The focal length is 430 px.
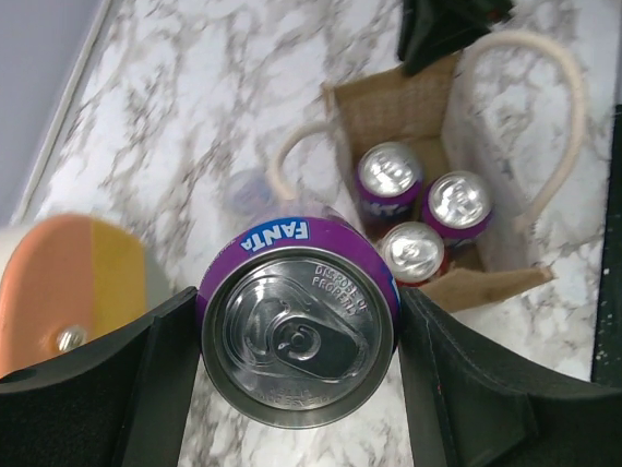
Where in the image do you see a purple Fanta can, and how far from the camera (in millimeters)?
(298, 326), 119 millimeters

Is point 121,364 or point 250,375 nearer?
point 121,364

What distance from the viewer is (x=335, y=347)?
11.9 cm

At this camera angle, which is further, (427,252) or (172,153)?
(172,153)

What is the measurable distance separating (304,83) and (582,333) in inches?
17.58

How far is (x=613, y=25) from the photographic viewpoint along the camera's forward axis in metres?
0.53

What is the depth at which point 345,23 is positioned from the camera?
0.59 metres

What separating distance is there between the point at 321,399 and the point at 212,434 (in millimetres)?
407

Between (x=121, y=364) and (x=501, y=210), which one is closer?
(x=121, y=364)

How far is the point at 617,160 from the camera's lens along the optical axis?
0.48m

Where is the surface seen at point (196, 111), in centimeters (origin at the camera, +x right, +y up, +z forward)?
(-15.5, 16.6, 59.1)

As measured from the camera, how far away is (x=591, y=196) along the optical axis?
0.48m

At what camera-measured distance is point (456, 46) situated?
348mm

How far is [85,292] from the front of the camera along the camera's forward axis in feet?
1.10

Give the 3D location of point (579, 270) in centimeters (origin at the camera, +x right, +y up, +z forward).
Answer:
(29.5, -4.0, 45.7)

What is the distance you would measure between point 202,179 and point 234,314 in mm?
465

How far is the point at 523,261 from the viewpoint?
35.5 cm

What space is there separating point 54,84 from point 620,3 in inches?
30.53
